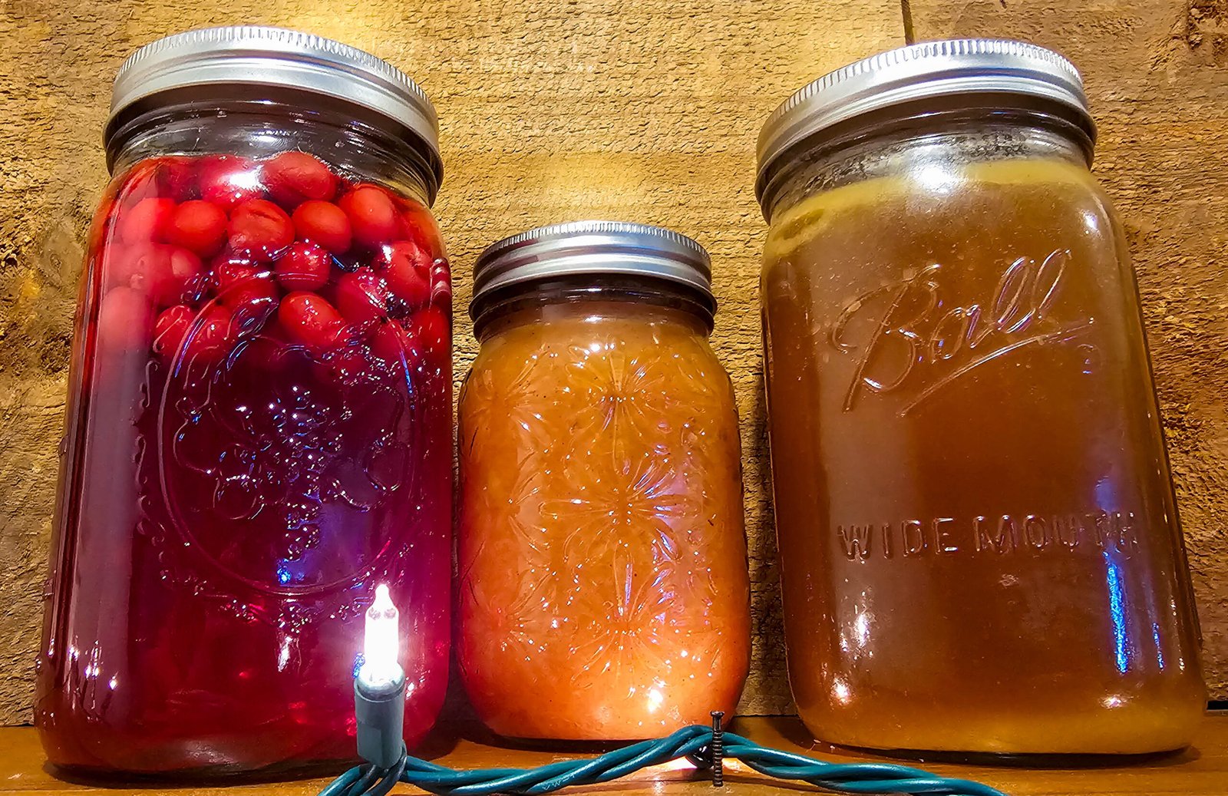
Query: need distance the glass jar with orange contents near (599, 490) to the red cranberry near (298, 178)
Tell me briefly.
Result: Just about 108 millimeters.
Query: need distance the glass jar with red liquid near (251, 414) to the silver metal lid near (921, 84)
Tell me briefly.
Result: Just about 184 millimeters.
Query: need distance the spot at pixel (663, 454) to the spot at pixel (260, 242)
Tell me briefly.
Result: Just about 115 millimeters.
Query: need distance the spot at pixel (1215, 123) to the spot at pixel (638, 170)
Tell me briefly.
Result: Just about 185 millimeters.
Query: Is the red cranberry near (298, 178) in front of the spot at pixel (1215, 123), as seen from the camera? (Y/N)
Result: Y.
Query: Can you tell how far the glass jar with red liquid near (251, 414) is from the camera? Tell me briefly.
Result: Somewhere near 284 millimeters.
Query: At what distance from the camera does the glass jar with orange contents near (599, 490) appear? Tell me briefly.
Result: It's 319 millimeters away.
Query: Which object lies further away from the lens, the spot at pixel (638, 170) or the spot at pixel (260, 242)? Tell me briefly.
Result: The spot at pixel (638, 170) is the more distant one.
